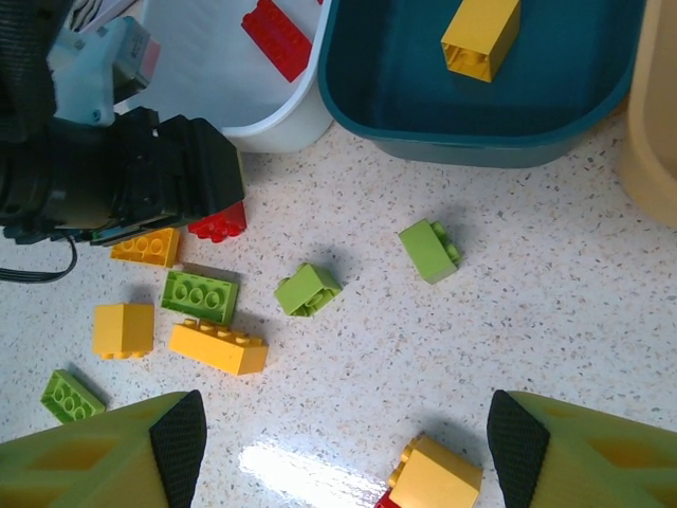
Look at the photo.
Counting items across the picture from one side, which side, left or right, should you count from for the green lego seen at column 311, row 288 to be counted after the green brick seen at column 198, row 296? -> left
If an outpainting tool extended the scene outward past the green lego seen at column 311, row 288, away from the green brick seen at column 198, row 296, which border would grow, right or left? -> right
